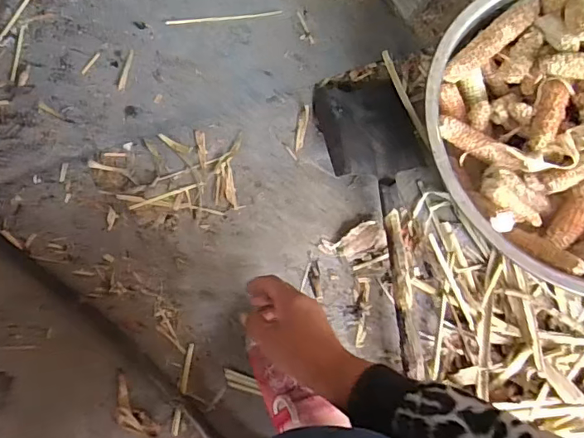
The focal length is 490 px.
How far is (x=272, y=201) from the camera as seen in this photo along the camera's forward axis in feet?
2.039

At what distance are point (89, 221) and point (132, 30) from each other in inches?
10.42

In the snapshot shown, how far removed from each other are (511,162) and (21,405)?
61.4cm

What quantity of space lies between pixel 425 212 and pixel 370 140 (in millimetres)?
120

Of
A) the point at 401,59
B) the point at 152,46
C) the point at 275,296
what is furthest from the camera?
the point at 401,59

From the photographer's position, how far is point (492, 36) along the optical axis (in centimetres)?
58.8

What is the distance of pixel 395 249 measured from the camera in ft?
1.991

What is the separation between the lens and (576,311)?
2.172ft

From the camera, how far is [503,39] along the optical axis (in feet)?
1.931

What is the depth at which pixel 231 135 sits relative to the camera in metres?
0.627

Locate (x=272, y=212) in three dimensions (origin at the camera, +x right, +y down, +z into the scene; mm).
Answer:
(-27, -11, 620)

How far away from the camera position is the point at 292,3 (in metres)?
0.677

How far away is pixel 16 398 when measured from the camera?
54.2cm

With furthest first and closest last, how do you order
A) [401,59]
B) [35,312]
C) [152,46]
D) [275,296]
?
1. [401,59]
2. [152,46]
3. [35,312]
4. [275,296]

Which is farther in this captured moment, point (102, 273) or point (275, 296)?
point (102, 273)

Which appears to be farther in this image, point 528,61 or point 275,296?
point 528,61

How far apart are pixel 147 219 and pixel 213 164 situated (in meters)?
0.106

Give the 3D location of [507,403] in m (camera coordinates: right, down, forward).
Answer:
(0.238, 0.203, 0.620)

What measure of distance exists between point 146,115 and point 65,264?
20.7cm

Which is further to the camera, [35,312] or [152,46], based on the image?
[152,46]

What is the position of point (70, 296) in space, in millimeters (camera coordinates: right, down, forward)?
(-259, 88, 561)

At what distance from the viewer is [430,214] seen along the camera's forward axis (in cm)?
66.1

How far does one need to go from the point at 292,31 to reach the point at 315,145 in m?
0.169
